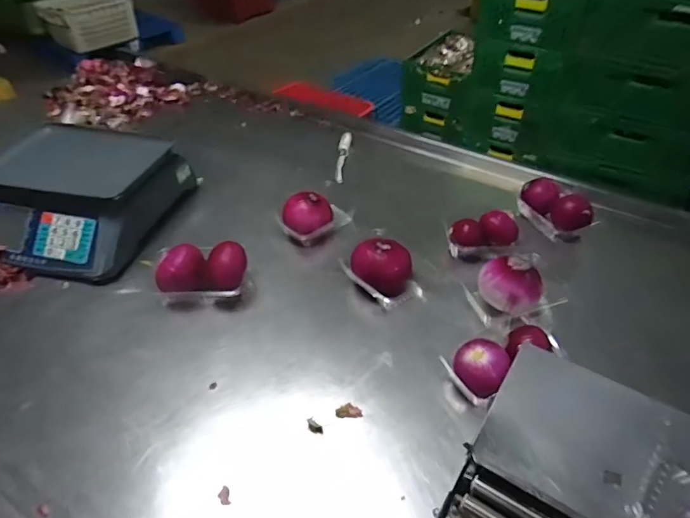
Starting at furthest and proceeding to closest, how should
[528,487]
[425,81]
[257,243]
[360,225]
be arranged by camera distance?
1. [425,81]
2. [360,225]
3. [257,243]
4. [528,487]

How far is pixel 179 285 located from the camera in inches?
32.54

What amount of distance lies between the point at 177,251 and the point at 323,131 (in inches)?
25.86

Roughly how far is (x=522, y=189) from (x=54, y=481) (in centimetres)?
97.3

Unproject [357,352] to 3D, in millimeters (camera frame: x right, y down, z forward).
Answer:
(23, 159, 768)

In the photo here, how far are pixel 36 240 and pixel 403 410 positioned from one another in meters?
0.772

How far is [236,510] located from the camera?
0.586m

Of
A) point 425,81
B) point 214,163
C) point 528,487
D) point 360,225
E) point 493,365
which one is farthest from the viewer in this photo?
point 425,81

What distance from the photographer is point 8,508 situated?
1.895ft

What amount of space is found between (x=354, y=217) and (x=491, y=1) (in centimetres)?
138.3

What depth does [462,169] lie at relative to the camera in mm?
1209

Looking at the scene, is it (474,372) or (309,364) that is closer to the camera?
(474,372)

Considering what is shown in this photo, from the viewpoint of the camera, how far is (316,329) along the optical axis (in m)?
0.816

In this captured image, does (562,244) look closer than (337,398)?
No

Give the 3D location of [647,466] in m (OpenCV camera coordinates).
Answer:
(0.312, 0.214, 0.441)

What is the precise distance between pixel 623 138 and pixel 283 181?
1.615 metres

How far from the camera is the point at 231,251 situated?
850mm

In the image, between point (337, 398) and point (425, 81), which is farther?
point (425, 81)

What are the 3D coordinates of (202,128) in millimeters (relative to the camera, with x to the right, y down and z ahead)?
(-409, -378, 1390)

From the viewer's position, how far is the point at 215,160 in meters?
1.232

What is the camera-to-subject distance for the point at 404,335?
2.578ft

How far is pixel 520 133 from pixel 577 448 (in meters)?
1.973

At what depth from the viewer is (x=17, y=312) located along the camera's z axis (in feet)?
2.856
